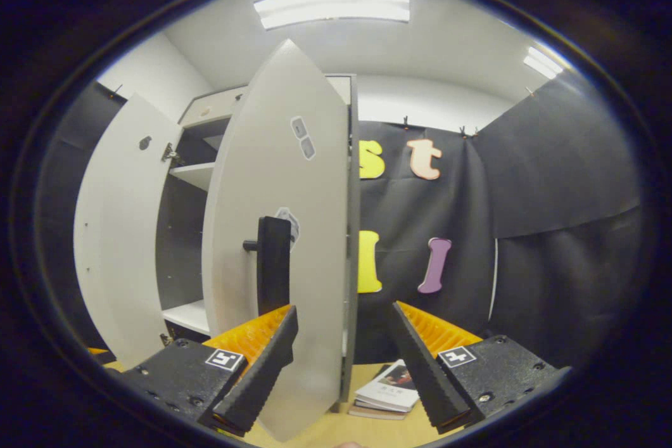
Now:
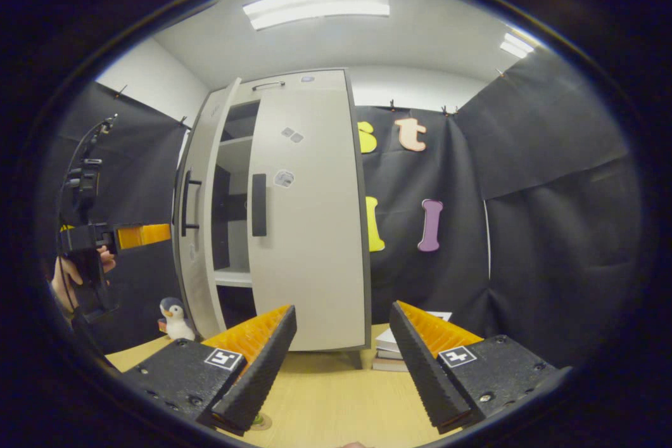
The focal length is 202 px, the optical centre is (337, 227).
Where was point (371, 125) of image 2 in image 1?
[380, 145]
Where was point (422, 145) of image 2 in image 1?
[436, 172]
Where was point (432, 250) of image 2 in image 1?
[433, 292]
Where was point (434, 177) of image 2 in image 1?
[445, 211]
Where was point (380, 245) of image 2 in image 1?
[377, 286]
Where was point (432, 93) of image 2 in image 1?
[452, 111]
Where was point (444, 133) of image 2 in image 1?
[460, 158]
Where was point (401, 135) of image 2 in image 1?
[413, 159]
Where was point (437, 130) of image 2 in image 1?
[453, 154]
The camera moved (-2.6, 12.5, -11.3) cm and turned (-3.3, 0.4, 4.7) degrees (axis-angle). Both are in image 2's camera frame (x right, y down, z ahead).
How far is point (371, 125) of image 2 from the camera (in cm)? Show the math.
Match in image 1: (380, 145)
Lens distortion: too large to triangulate
Estimated depth ≈ 105.1 cm
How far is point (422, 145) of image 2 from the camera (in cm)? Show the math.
Match in image 1: (436, 172)
Lens distortion: too large to triangulate
Estimated depth ≈ 100.2 cm
